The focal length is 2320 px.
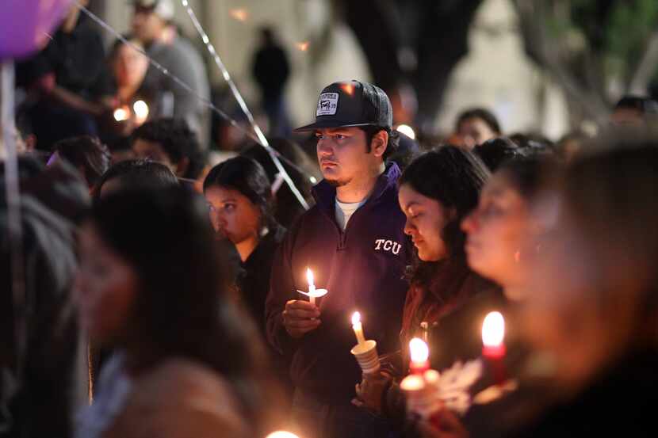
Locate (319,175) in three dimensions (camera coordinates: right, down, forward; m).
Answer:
(-0.06, -0.26, 13.68)

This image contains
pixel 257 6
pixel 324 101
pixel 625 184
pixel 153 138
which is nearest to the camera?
pixel 625 184

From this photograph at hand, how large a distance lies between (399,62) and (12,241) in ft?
124

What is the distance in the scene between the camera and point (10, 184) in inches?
245

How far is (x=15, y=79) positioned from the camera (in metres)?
17.1

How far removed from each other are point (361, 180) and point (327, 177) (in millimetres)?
146

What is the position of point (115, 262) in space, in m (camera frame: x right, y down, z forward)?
(-0.49, 0.10, 5.37)

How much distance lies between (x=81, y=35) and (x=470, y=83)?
31.2 metres

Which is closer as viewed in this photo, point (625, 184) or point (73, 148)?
point (625, 184)

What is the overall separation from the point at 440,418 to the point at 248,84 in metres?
30.7

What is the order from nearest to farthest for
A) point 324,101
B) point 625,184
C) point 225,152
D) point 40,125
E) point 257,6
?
point 625,184 → point 324,101 → point 40,125 → point 225,152 → point 257,6

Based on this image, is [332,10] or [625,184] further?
[332,10]

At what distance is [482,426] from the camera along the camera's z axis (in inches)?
237

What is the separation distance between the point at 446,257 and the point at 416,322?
0.29 meters

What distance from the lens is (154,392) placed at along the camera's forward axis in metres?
5.20

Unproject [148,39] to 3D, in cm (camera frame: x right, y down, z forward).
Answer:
(-139, -139, 1794)

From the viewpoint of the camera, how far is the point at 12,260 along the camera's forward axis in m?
6.31

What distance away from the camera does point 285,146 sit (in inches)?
527

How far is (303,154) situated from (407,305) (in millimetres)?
4576

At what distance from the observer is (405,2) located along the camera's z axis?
45562 millimetres

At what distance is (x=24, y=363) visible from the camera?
632 cm

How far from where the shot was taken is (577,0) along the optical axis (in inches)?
1868

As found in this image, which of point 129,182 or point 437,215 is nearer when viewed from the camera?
point 129,182
